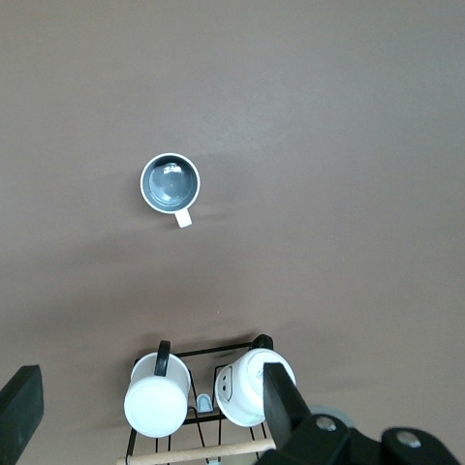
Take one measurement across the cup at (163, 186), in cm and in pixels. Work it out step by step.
Actual size ~ 8.7 cm
Opposite edges: (140, 181), (197, 194)
Size in the image = sqrt((197 - 140)**2 + (194 - 181)**2) = 58 px
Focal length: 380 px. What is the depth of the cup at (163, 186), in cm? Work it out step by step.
Distance from the camera = focal length * actual size / size in the image = 380 * 8.7 / 58 = 57.0 cm
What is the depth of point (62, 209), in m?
0.617
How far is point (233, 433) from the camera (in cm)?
66.0
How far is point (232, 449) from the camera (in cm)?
49.1
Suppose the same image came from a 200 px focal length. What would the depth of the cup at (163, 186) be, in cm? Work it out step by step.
Distance from the camera = focal length * actual size / size in the image = 200 * 8.7 / 58 = 30.0 cm
